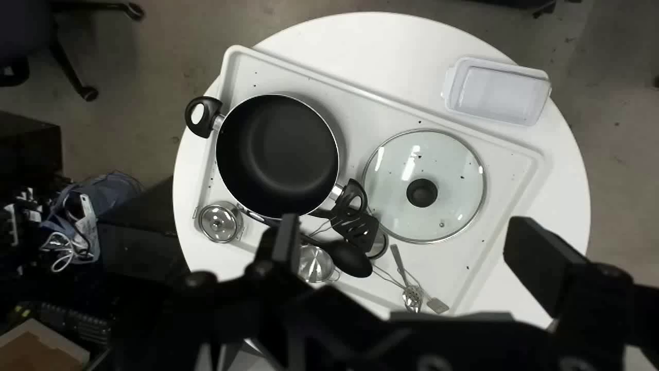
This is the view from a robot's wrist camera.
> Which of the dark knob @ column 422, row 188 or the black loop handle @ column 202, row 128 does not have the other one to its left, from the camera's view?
The black loop handle.
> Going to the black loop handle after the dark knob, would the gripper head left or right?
Left.
